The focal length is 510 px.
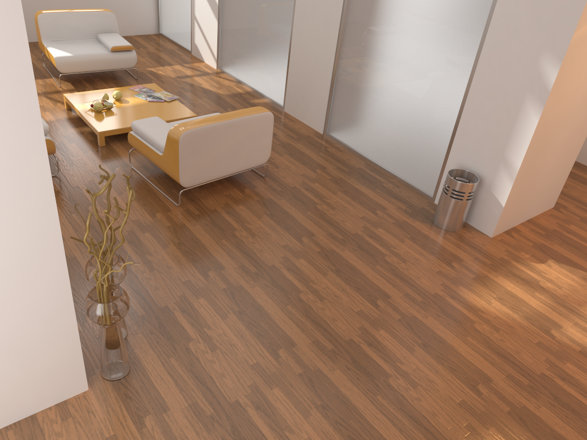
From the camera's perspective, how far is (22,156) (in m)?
1.77

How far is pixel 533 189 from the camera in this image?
4171mm

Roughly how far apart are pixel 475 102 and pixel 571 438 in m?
2.42

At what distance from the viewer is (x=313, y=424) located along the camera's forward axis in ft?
8.29

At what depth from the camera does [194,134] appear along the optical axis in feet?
12.2

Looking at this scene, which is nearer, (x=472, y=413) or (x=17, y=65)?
(x=17, y=65)

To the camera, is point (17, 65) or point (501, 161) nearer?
point (17, 65)

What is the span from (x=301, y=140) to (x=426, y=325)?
8.76ft

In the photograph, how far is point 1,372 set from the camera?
2.17 metres

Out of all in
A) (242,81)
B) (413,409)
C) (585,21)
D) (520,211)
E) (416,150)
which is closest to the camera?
(413,409)

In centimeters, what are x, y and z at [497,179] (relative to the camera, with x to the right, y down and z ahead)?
(159, -32, 395)

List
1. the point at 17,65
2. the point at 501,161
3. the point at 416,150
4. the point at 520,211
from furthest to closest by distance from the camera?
1. the point at 416,150
2. the point at 520,211
3. the point at 501,161
4. the point at 17,65

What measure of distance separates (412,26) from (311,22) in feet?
4.23

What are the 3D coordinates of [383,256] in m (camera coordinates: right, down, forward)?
(0.67, 0.27, 3.76)

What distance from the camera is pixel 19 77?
164cm

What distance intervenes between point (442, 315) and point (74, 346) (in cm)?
219

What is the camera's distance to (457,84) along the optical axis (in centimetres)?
404

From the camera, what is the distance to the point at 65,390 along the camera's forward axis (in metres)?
2.45

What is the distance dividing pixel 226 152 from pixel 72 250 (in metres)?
1.35

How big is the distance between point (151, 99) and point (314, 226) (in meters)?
2.52

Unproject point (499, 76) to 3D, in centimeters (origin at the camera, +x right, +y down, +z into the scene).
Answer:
(151, -105, 372)

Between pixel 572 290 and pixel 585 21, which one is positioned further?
pixel 572 290

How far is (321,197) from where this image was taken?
437cm
